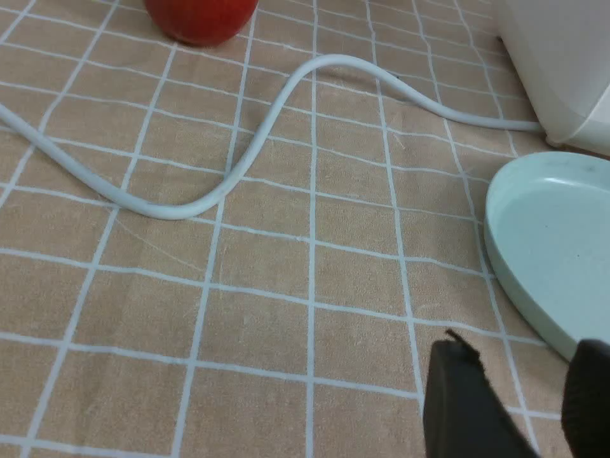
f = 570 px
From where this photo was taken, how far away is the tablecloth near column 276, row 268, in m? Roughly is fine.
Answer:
Roughly 0.27 m from the viewpoint.
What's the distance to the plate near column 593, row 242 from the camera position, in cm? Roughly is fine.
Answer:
It's about 35 cm away.
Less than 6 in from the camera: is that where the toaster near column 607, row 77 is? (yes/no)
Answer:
no
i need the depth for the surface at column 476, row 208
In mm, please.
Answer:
Somewhere near 347 mm.
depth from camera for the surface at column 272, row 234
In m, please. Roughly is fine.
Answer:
It's roughly 0.28 m from the lens.
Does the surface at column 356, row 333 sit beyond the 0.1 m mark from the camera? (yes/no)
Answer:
yes
